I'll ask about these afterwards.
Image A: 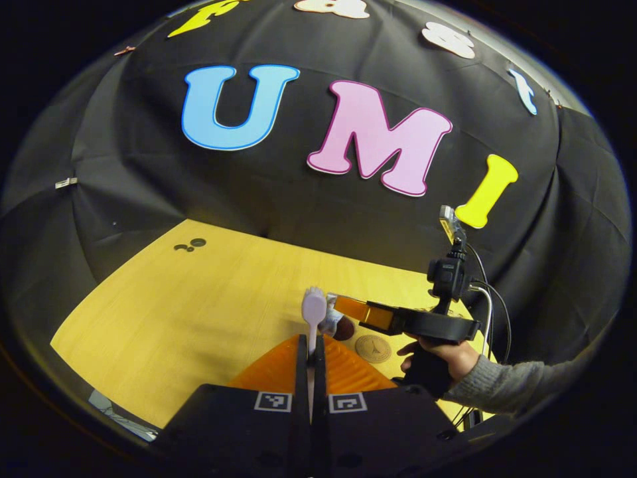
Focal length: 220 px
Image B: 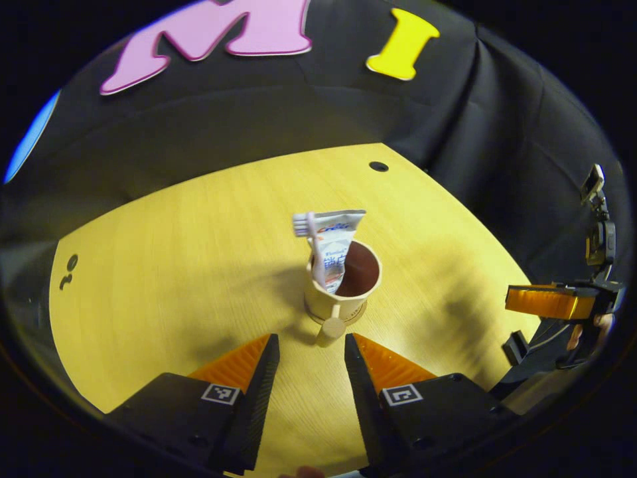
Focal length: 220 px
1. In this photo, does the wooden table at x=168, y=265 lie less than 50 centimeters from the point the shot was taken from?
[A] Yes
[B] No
A
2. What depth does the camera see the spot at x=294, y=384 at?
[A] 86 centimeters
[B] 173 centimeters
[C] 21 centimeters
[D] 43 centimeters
C
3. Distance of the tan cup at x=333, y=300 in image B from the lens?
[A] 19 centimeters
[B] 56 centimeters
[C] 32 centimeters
A
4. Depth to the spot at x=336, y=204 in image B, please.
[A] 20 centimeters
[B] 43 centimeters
B
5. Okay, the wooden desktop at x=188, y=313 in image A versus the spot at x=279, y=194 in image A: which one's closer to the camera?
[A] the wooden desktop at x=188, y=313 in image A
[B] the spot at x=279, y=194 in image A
A
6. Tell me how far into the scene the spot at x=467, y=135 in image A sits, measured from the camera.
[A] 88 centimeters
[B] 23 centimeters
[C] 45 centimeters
C
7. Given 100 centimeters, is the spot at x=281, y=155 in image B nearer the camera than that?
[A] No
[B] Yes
B
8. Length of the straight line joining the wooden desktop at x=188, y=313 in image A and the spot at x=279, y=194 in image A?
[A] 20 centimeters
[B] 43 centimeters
B
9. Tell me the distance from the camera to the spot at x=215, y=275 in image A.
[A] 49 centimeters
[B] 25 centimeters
A
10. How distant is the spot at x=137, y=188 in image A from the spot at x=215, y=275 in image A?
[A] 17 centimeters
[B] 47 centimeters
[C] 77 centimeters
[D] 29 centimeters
B
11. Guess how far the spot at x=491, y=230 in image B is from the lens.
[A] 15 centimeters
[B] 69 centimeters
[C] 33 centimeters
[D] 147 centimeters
B
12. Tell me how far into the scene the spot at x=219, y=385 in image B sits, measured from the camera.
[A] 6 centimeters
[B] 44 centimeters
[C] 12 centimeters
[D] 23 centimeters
A
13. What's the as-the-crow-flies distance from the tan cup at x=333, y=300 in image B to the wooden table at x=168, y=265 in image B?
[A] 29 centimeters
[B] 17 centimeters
A
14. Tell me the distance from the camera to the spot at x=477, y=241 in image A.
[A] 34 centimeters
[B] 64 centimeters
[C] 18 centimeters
B
